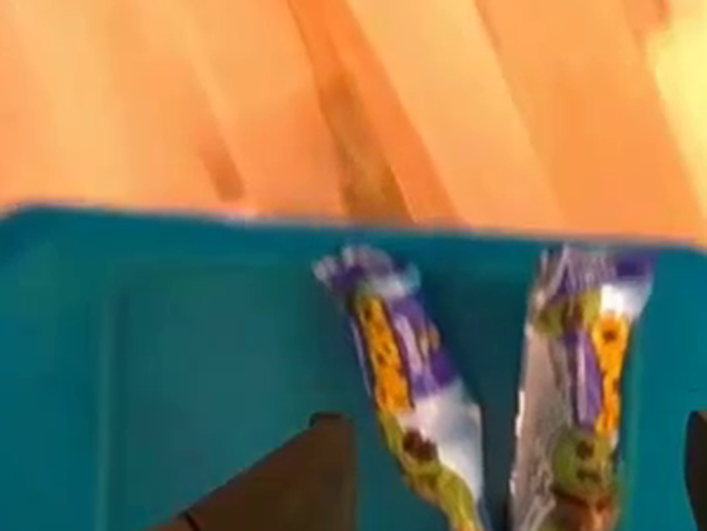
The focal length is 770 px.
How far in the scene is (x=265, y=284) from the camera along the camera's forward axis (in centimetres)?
24.7

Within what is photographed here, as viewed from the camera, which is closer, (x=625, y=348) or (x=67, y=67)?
(x=625, y=348)

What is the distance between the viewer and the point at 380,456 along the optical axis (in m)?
0.24

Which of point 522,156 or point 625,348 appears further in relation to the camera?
point 522,156

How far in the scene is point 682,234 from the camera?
0.777ft

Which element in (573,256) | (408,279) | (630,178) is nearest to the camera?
(573,256)

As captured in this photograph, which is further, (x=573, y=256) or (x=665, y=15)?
(x=665, y=15)

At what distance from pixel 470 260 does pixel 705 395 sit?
3.19 inches

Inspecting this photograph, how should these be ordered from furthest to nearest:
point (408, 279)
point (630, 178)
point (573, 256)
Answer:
1. point (630, 178)
2. point (408, 279)
3. point (573, 256)

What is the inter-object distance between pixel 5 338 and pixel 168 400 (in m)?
0.06

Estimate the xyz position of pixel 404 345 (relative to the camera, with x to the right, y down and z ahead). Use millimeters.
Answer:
(15, 22, 214)

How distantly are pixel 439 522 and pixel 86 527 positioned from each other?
0.11 metres

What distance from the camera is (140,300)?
250 millimetres

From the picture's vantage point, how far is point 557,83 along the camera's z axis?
0.24 m

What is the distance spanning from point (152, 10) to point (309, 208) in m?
0.08

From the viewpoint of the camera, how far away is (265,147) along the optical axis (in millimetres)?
249

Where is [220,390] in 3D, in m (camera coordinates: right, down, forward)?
(-0.041, 0.040, 0.247)

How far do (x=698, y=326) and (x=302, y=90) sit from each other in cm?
13.9

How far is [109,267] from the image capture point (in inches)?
9.67

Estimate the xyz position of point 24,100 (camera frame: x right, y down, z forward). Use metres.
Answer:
(-0.099, -0.050, 0.255)

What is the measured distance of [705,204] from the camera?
0.24 meters

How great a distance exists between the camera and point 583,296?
18.2cm
